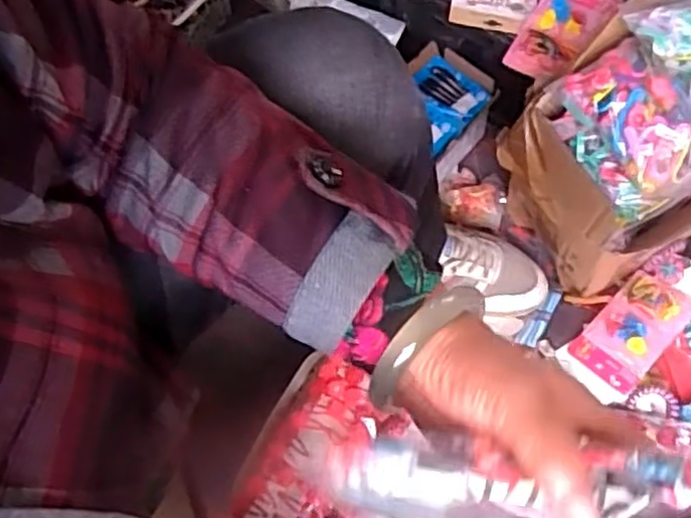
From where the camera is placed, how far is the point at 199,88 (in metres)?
0.35

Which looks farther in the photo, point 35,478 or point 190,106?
point 190,106

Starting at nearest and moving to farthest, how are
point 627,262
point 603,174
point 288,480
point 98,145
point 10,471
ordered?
point 10,471 → point 98,145 → point 603,174 → point 288,480 → point 627,262

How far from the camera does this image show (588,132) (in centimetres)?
62.1

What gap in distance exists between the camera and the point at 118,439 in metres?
0.33

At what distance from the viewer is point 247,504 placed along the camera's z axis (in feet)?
2.22

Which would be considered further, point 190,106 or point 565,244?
point 565,244

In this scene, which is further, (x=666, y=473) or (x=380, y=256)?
(x=380, y=256)

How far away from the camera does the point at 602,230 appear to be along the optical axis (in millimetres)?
618

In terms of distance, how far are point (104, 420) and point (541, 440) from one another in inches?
7.46

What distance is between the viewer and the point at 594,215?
614 mm

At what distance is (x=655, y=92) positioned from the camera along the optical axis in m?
0.57

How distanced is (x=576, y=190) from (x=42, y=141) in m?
0.47

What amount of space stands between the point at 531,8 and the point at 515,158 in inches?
7.79

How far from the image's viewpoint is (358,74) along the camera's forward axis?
406 mm

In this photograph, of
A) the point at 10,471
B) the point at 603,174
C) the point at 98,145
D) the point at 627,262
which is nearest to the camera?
the point at 10,471

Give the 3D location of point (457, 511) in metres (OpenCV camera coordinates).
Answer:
(0.048, 0.108, 0.300)

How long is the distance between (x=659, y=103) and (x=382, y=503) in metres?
0.44

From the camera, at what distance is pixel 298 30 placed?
41.2 centimetres

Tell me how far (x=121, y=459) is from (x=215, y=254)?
0.11 meters

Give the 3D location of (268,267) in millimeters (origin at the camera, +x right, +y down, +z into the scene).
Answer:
(-36, 4, 334)

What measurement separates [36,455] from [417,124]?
0.964 ft

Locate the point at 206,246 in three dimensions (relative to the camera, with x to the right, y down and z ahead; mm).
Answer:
(-67, -6, 344)
